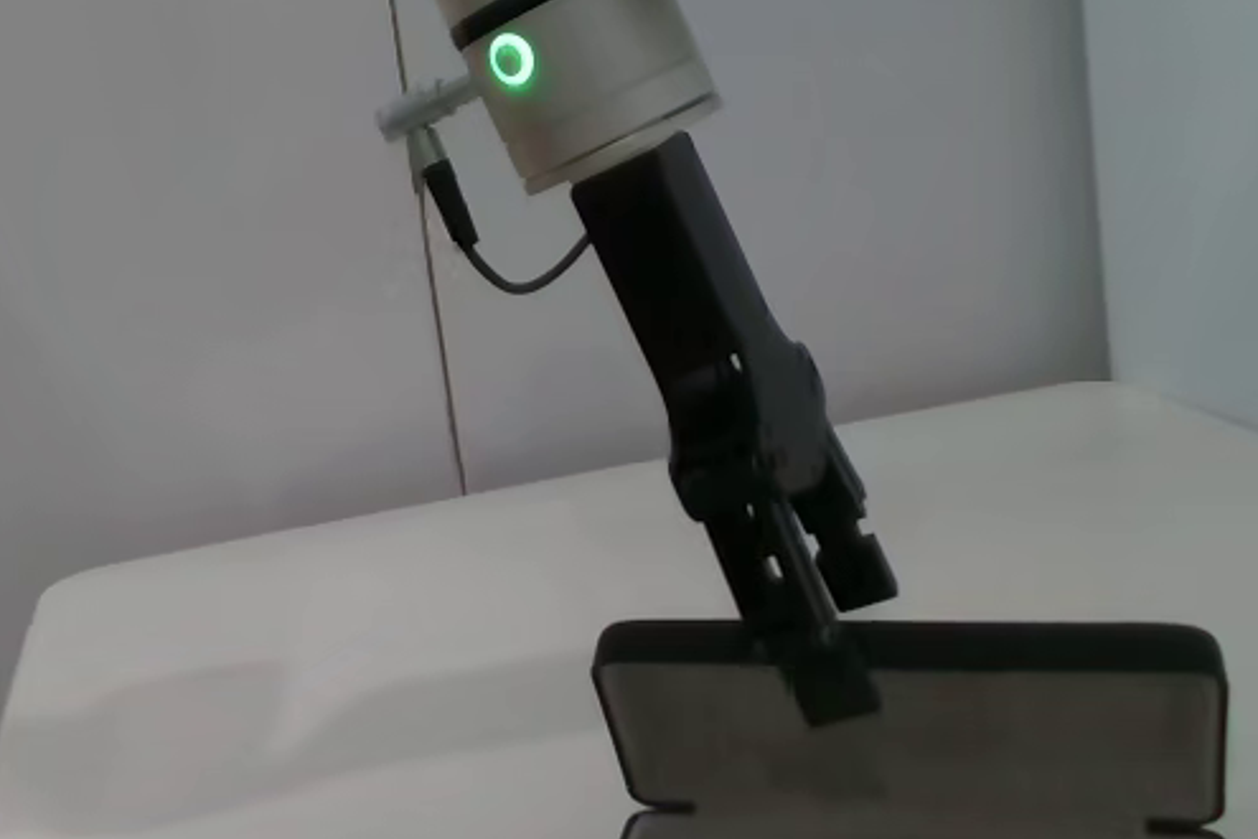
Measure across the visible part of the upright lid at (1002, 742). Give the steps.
Actual size ≈ 16.0 cm
Opposite edges: (612, 739), (1222, 745)
Size in the image = √((1222 - 612)² + (745 - 739)²) = 610 px
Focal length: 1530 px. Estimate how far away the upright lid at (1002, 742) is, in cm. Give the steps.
Distance = focal length · actual size / size in the image = 1530 · 16.0 / 610 = 40.1 cm
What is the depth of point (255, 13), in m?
0.745
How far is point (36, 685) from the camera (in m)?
0.631
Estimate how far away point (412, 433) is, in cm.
80.0
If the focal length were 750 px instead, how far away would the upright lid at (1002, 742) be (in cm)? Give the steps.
Distance = focal length · actual size / size in the image = 750 · 16.0 / 610 = 19.7 cm
